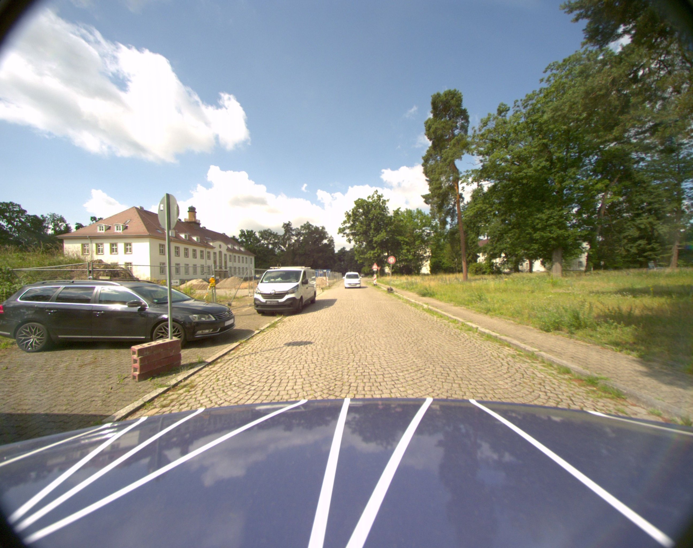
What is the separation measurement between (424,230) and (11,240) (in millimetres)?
94281

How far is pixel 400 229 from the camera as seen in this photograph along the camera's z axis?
4814 cm

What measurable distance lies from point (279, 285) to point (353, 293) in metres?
10.1

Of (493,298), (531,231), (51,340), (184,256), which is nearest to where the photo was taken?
(51,340)

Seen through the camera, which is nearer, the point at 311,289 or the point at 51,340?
the point at 51,340

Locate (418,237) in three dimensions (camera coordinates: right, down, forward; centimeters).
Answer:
(1635, -921, 5677)

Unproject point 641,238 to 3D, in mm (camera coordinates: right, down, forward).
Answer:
(63013, -8239, 52179)

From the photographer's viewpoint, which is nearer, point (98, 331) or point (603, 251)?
point (98, 331)

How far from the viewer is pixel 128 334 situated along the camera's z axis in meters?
5.08

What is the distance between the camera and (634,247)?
53.4 m

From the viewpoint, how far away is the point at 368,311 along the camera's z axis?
10.1 meters

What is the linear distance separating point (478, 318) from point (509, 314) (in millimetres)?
909

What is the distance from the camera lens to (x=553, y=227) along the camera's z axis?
30.2m

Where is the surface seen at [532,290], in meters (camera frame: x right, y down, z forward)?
(11.42, 0.85, 15.03)

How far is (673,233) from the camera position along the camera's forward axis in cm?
5110

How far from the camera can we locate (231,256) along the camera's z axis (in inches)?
3041

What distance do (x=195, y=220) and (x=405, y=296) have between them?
74.7 metres

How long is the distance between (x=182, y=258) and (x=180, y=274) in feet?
12.1

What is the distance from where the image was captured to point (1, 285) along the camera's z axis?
770 cm

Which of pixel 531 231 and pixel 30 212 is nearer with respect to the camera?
pixel 531 231

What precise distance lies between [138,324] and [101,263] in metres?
10.1

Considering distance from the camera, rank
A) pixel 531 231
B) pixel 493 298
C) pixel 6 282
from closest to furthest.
pixel 6 282 < pixel 493 298 < pixel 531 231

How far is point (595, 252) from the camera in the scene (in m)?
32.1
